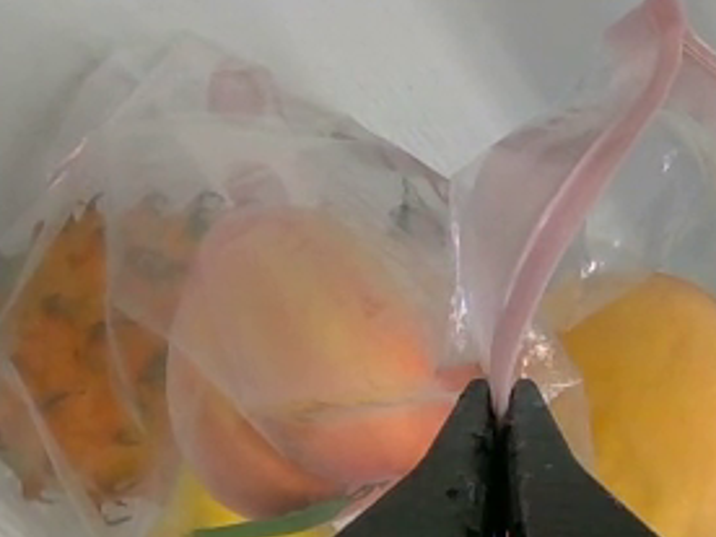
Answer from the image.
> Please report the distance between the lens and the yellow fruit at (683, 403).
22.6 centimeters
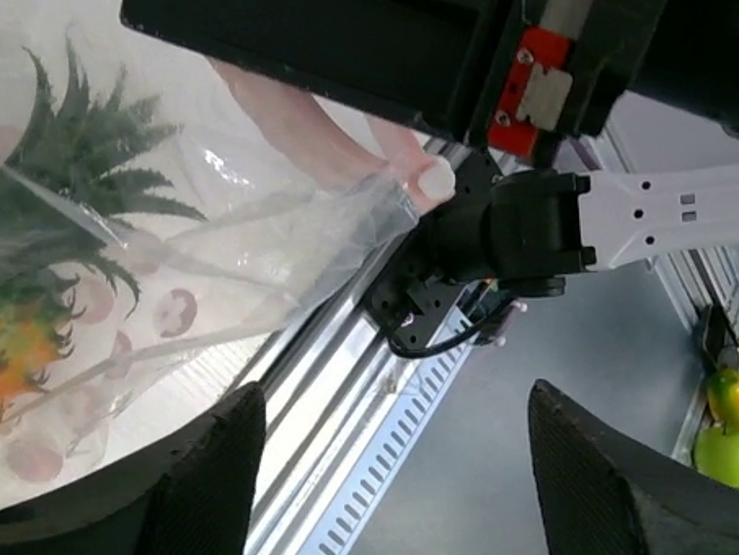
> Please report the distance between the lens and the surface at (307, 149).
15.9 centimeters
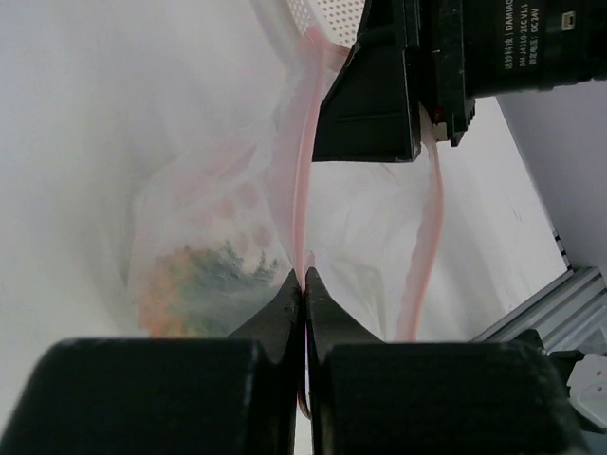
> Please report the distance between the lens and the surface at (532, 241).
63.0 centimeters
